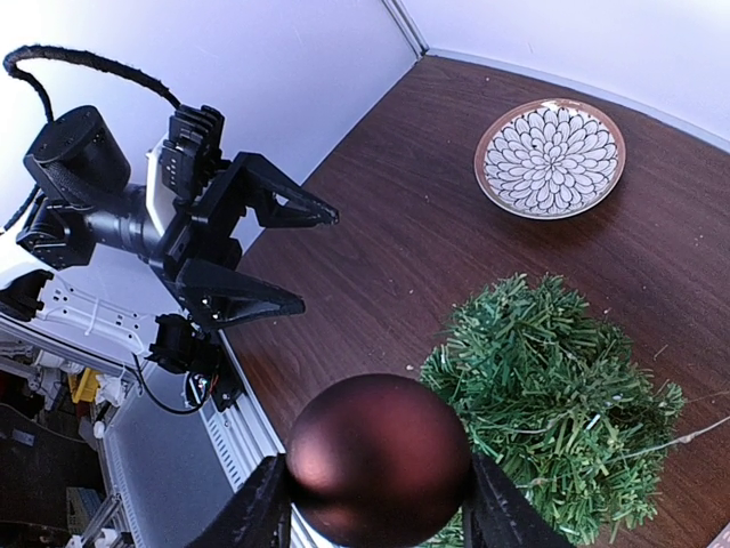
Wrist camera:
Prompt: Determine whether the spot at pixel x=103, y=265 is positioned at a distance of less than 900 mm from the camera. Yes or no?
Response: Yes.

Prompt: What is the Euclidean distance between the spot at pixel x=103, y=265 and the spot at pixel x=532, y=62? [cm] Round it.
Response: 90 cm.

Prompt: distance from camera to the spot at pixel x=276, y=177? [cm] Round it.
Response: 27 cm.

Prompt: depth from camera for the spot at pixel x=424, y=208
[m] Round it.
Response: 0.57 m.

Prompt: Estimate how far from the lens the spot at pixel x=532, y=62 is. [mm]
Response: 575 mm.

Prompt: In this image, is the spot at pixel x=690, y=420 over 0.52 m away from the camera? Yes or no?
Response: No.

